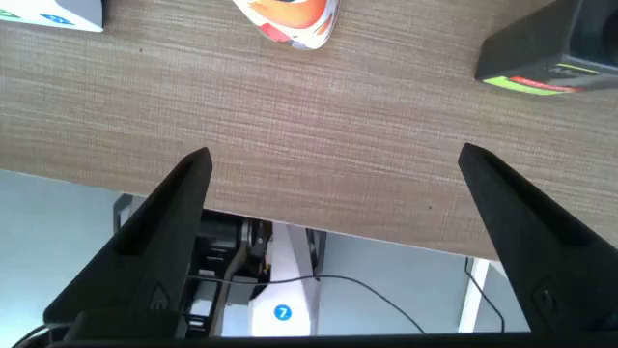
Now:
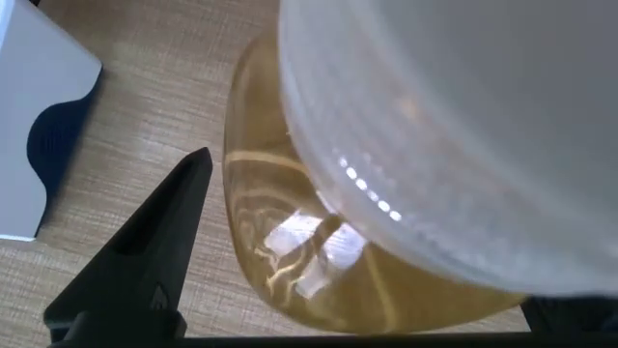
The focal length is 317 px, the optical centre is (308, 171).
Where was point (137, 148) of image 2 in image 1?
out of view
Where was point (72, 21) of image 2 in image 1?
out of view
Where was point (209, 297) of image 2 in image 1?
[218, 60]
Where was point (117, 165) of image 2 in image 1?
out of view
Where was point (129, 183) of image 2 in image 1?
out of view
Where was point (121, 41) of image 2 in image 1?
out of view
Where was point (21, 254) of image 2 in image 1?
[99, 44]
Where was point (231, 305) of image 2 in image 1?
[233, 64]
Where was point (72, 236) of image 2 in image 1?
[125, 28]
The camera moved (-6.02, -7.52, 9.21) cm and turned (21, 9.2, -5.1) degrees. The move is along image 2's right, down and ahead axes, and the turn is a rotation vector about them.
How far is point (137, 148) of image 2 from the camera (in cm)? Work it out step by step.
Match in image 1: out of view, so can't triangulate
Depth by eye ≈ 19.3 cm
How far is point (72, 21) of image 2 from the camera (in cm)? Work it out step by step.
Match in image 1: out of view, so can't triangulate
Depth by eye ≈ 20.6 cm
